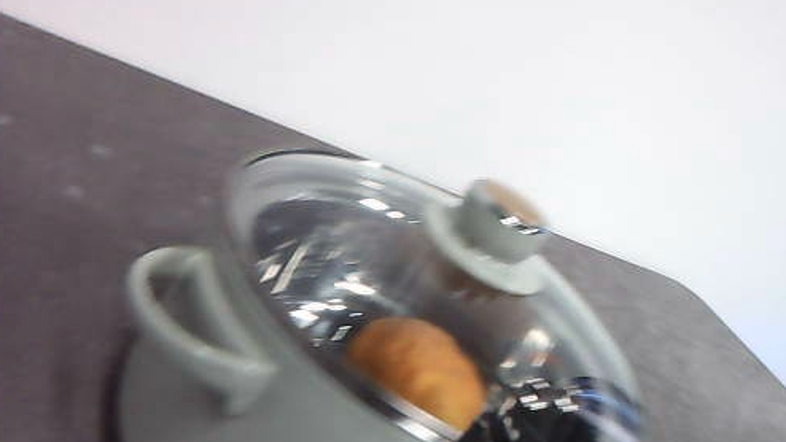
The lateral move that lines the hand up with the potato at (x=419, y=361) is 0.040m left.
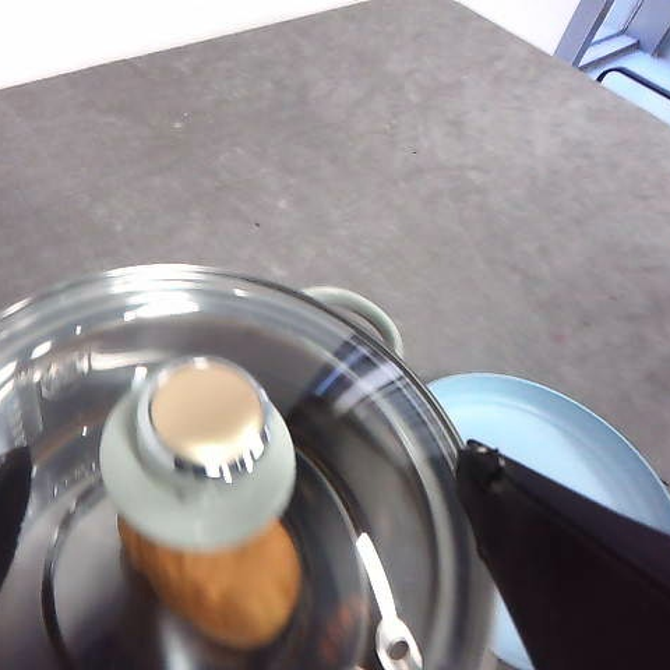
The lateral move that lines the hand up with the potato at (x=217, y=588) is 0.013m left.
